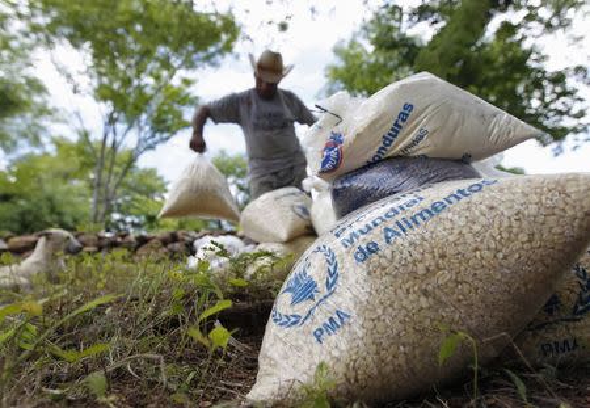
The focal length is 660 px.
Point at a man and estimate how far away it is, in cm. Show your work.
Position in the image: (262, 126)
Opposite edges: (249, 55), (278, 188)
Size in the image = sqrt((278 - 249)^2 + (188 - 55)^2) = 136 px
Physical size ≈ 98.6 cm
Distance = focal length * physical size / size in the image = 660 * 98.6 / 136 = 478.5 cm
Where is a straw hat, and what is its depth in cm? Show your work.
Position in the image: (269, 67)
Opposite edges: (251, 59), (286, 74)
Size in the image = sqrt((286 - 251)^2 + (74 - 59)^2) = 38 px
Physical size ≈ 27.1 cm
Distance = focal length * physical size / size in the image = 660 * 27.1 / 38 = 470.7 cm
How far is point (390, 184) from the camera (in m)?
2.993
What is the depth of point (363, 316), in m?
2.391
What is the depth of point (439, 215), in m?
2.491
